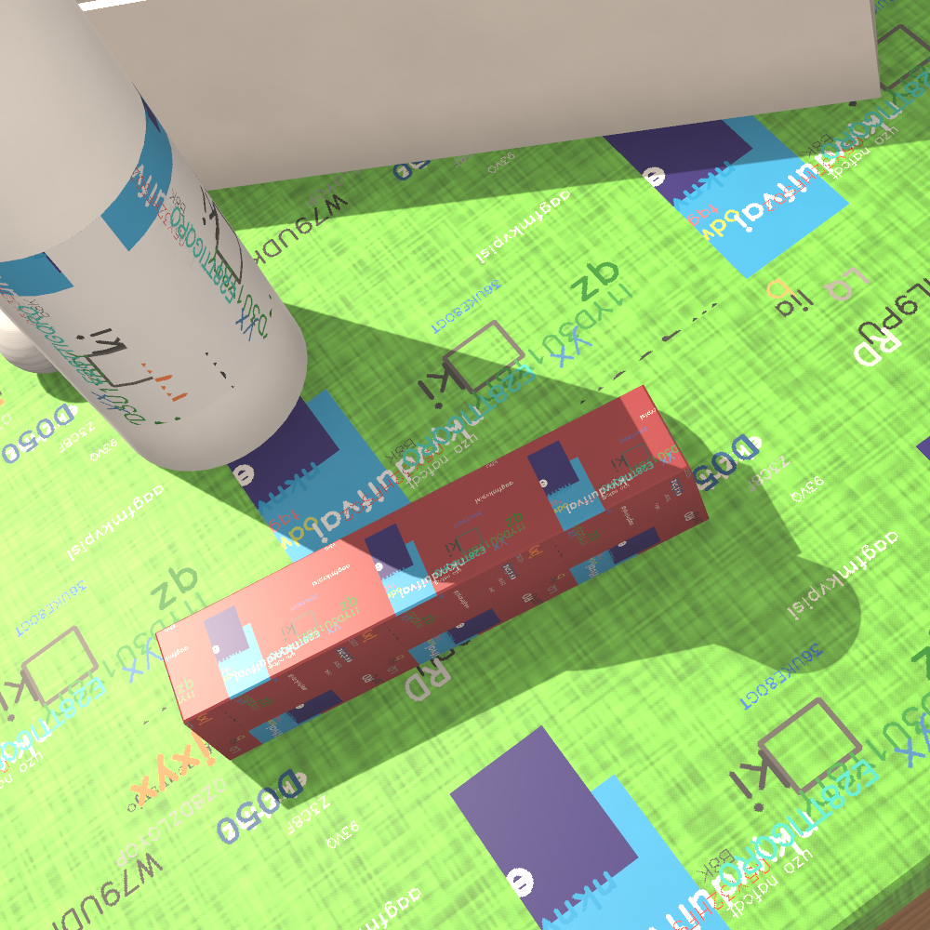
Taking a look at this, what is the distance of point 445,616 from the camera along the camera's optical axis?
61.8cm

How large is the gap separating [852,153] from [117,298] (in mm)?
299

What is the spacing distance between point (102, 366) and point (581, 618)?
0.659 ft

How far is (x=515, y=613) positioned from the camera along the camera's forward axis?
63.6 cm

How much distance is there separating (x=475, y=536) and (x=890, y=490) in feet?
0.49

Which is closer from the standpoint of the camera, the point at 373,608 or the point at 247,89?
the point at 373,608

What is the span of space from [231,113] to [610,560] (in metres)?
0.26

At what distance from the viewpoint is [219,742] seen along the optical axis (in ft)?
2.07

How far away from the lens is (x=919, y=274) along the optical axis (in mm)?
657

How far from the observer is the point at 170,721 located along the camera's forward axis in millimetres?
660

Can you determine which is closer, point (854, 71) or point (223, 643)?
point (223, 643)

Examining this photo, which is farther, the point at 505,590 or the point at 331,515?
the point at 331,515

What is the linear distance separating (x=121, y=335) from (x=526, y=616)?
18.1 cm

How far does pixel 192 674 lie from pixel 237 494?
105 mm

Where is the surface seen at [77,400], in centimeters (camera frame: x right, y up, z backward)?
(-16.8, 2.8, -74.8)

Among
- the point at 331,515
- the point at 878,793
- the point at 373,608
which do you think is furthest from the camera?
the point at 331,515

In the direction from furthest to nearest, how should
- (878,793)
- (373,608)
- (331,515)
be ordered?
(331,515) → (373,608) → (878,793)

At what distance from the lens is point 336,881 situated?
610 millimetres

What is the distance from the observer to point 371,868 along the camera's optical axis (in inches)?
23.97

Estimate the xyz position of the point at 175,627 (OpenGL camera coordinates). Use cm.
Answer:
(-10.6, -5.9, -62.8)

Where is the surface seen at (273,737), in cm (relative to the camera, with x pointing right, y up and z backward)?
(-7.1, -10.2, -64.2)

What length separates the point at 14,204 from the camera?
0.56 meters

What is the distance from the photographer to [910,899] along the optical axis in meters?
0.58
